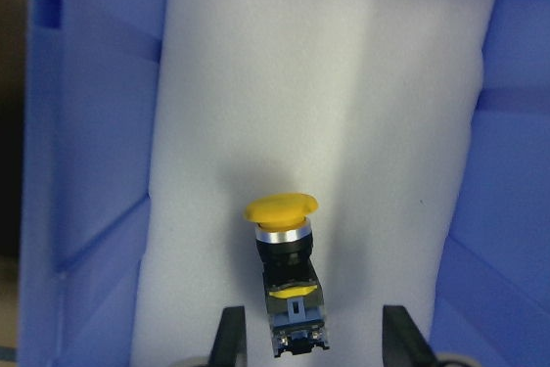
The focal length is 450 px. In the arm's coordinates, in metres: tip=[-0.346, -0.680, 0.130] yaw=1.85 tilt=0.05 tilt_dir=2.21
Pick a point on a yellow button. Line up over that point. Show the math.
Yellow button: at (281, 211)
Where the gripper would land: (298, 272)
Offset right in the picture ≈ -0.008 m
Offset up in the picture ≈ 0.031 m
Picture right, in the arm's axes = (cos(yaw), sin(yaw)) = (cos(1.85), sin(1.85)) = (-0.276, 0.961)
Picture up, in the arm's axes = (-sin(yaw), cos(yaw)) = (-0.961, -0.276)
Move = offset right × picture right + offset up × picture up = -0.008 × (-0.276, 0.961) + 0.031 × (-0.961, -0.276) = (-0.028, -0.016) m
Goal = tip + move = (-0.346, -0.680) + (-0.028, -0.016) = (-0.374, -0.696) m
Length of the move = √((-0.028)² + (-0.016)²) = 0.032 m
Lined up already (within 0.02 m)? 0.032 ≥ 0.02, so no
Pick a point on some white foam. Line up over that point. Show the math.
White foam: at (322, 78)
Where the gripper would land: (298, 272)
Offset right in the picture ≈ 0.017 m
Offset up in the picture ≈ 0.098 m
Picture right, in the arm's axes = (cos(yaw), sin(yaw)) = (cos(1.85), sin(1.85)) = (-0.276, 0.961)
Picture up, in the arm's axes = (-sin(yaw), cos(yaw)) = (-0.961, -0.276)
Move = offset right × picture right + offset up × picture up = 0.017 × (-0.276, 0.961) + 0.098 × (-0.961, -0.276) = (-0.099, -0.011) m
Goal = tip + move = (-0.346, -0.680) + (-0.099, -0.011) = (-0.445, -0.691) m
Length of the move = √((-0.099)² + (-0.011)²) = 0.100 m
Lined up already (within 0.02 m)? 0.100 ≥ 0.02, so no
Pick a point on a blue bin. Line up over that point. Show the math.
Blue bin: at (514, 306)
Where the gripper would land: (298, 272)
Offset right in the picture ≈ 0.091 m
Offset up in the picture ≈ -0.008 m
Picture right, in the arm's axes = (cos(yaw), sin(yaw)) = (cos(1.85), sin(1.85)) = (-0.276, 0.961)
Picture up, in the arm's axes = (-sin(yaw), cos(yaw)) = (-0.961, -0.276)
Move = offset right × picture right + offset up × picture up = 0.091 × (-0.276, 0.961) + (-0.008) × (-0.961, -0.276) = (-0.017, 0.090) m
Goal = tip + move = (-0.346, -0.680) + (-0.017, 0.090) = (-0.363, -0.590) m
Length of the move = √((-0.017)² + 0.090²) = 0.092 m
Lined up already (within 0.02 m)? 0.092 ≥ 0.02, so no
